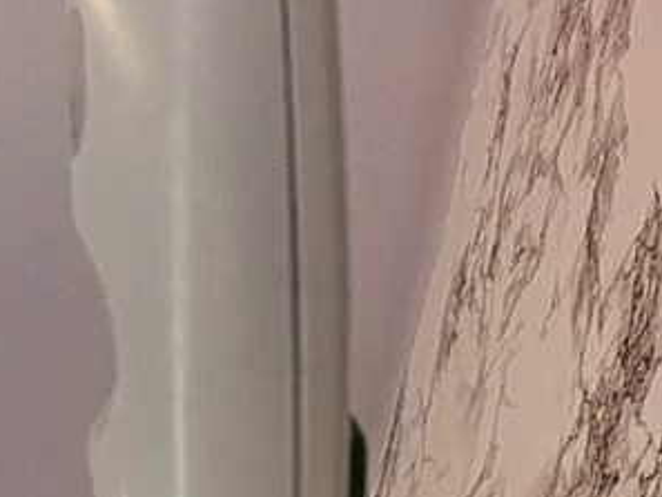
Check which of point column 415, row 130 and point column 631, row 76 is farther from the camera. Point column 415, row 130
Estimate how far point column 88, row 284 lies from point column 1, row 154 in the physical scene. 13.5 cm
Check whether the distance from the camera to point column 355, row 226 exceeds 29 cm. Yes or no? Yes
Let me know the depth of point column 1, row 154. 58.6 cm
